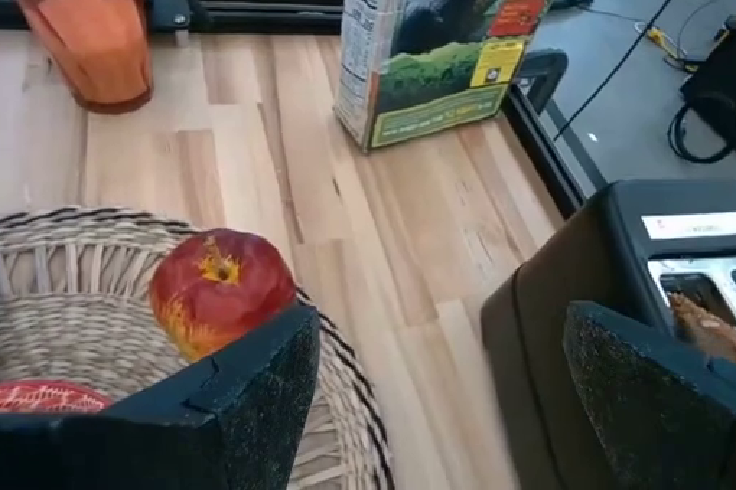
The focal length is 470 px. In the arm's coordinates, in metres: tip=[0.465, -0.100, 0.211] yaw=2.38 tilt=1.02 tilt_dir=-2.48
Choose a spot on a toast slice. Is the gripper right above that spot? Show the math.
Toast slice: pixel (704, 324)
Going straight down, the gripper lands at: (342, 476)
Offset right in the image ≈ 0.127 m
Offset up in the image ≈ 0.034 m
Image right, in the arm's axes = (cos(yaw), sin(yaw)) = (cos(2.38), sin(2.38)) = (-0.724, 0.690)
Image up, in the arm's axes = (-sin(yaw), cos(yaw)) = (-0.690, -0.724)
Move = offset right * image right + offset up * image up = 0.127 * (-0.724, 0.690) + 0.034 * (-0.690, -0.724) = (-0.115, 0.063) m
Target = tip + move = (0.465, -0.100) + (-0.115, 0.063) = (0.350, -0.037) m
Length of the move = sqrt((-0.115)^2 + 0.063^2) = 0.131 m
Lined up (within 0.02 m)? 0.131 >= 0.02, so no
